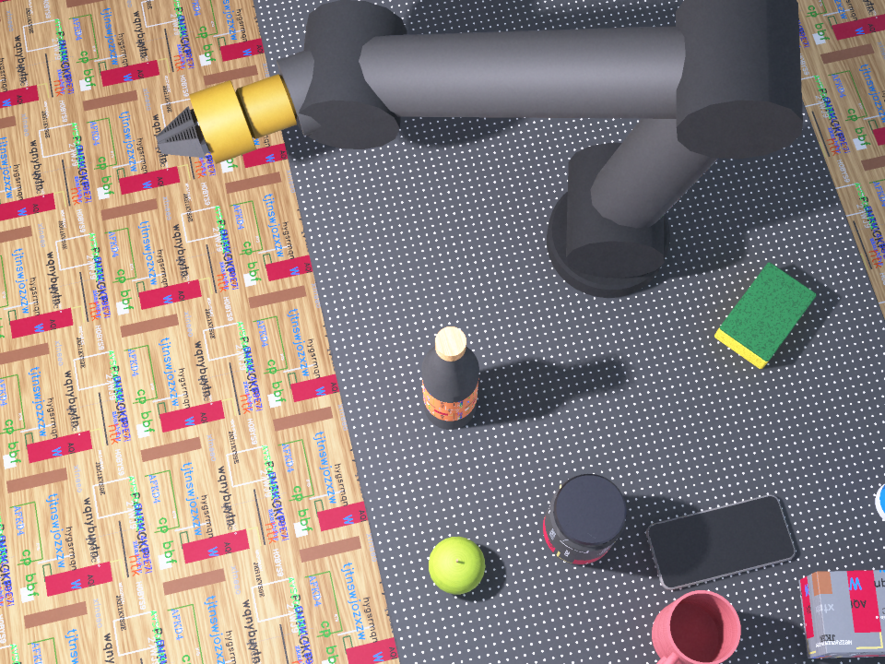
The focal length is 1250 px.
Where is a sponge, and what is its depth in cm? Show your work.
Position in the image: (765, 315)
Edges: (737, 352), (792, 277)
Size in pixels = √((792 - 737)² + (352 - 277)²) = 93 px
Physical size ≈ 10.9 cm
Distance from the camera = focal length × physical size / size in pixels = 1250 × 10.9 / 93 = 146.5 cm
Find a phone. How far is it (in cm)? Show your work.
Position in the image: (720, 542)
Edges: (654, 558), (786, 525)
Size in pixels = √((786 - 654)² + (558 - 525)²) = 136 px
Physical size ≈ 15.2 cm
Distance from the camera = focal length × physical size / size in pixels = 1250 × 15.2 / 136 = 139.7 cm
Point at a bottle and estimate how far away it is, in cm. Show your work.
Position in the image: (450, 380)
Edges: (422, 378), (477, 378)
Size in pixels = 477 - 422 = 55 px
Physical size ≈ 5.7 cm
Distance from the camera = focal length × physical size / size in pixels = 1250 × 5.7 / 55 = 129.5 cm
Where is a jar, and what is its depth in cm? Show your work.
Position in the image: (584, 518)
Edges: (551, 499), (617, 539)
Size in pixels = √((617 - 551)² + (539 - 499)²) = 77 px
Physical size ≈ 7.6 cm
Distance from the camera = focal length × physical size / size in pixels = 1250 × 7.6 / 77 = 123.4 cm
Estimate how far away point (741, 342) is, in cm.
141.2
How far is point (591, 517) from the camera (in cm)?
126.0
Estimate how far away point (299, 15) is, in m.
1.590
